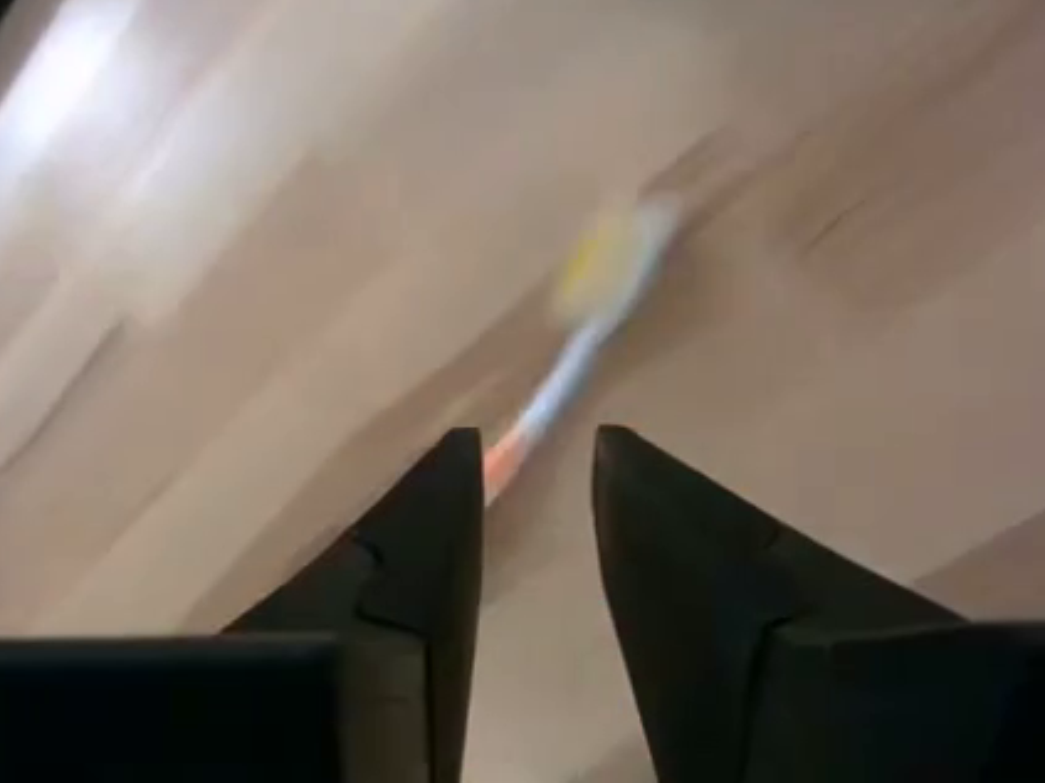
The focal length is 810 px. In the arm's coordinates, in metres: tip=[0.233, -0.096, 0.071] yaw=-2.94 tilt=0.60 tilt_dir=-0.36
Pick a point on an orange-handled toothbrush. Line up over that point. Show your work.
Orange-handled toothbrush: at (584, 302)
Where the gripper would land: (708, 395)
Error right in the picture ≈ -0.025 m
Error up in the picture ≈ 0.021 m
Picture right, in the arm's axes = (cos(yaw), sin(yaw)) = (cos(-2.94), sin(-2.94)) = (-0.980, -0.200)
Picture up, in the arm's axes = (-sin(yaw), cos(yaw)) = (0.200, -0.980)
Move = error right × picture right + error up × picture up = -0.025 × (-0.980, -0.200) + 0.021 × (0.200, -0.980) = (0.029, -0.016) m
New position = tip + move = (0.233, -0.096) + (0.029, -0.016) = (0.262, -0.112) m
Length of the move = √(0.029² + (-0.016)²) = 0.033 m
Lined up already (within 0.02 m)? 0.033 ≥ 0.02, so no
